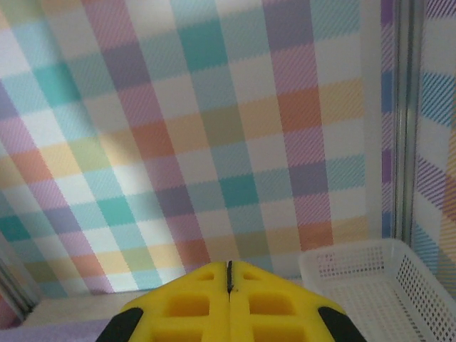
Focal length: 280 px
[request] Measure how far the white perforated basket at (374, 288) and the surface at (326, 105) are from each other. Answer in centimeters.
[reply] 47.5 cm
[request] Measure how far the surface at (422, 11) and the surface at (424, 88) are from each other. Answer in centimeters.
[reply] 13.1 cm
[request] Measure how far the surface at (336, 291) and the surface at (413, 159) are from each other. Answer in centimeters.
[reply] 37.4 cm
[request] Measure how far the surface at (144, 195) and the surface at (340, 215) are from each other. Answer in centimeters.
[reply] 51.4 cm
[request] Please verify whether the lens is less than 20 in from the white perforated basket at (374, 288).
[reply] no
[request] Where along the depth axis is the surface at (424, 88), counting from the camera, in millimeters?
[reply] 524 mm
